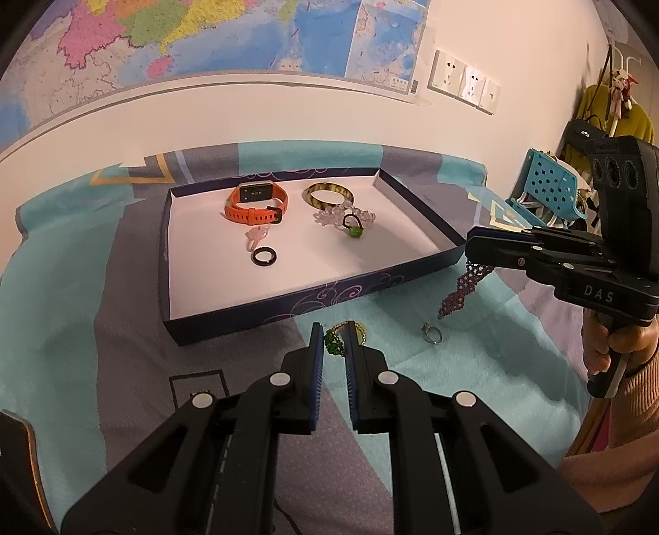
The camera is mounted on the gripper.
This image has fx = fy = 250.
(1) i need the depth for the spot at 228,194
(in inches) Roughly is fine. Number only.
Solution: 11
(2) Check which of the spot at 487,140 and the spot at 369,150 is farther from the camera.
Solution: spot at 487,140
(3) Give me the direct distance from the spot at 143,178 to the spot at 369,150. (in inches) Roughly is fine. Number only.
Solution: 15
(4) The spot at 329,58 or the spot at 122,330, which one's closer?
Solution: spot at 122,330
(5) What depth does the camera see the spot at 143,178 at in inches? Roughly is fine. Number only.
Solution: 11
